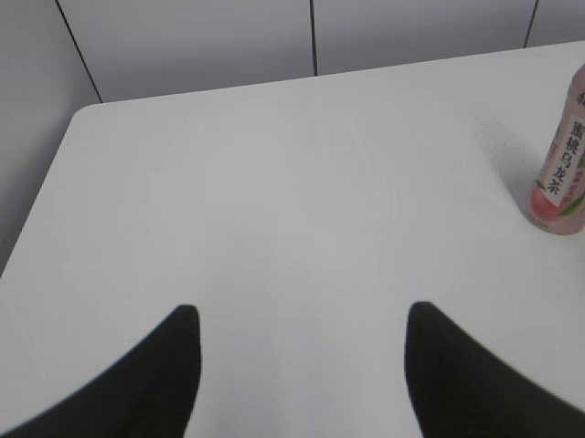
How far is it, along the gripper's heading, from the fingertips to the bottle near (555, 207), in inches?
Answer:
12.1
How far should you strafe to line up with the bottle near (555, 207), in inches? Use signs: + is left.
Answer:
-9.7
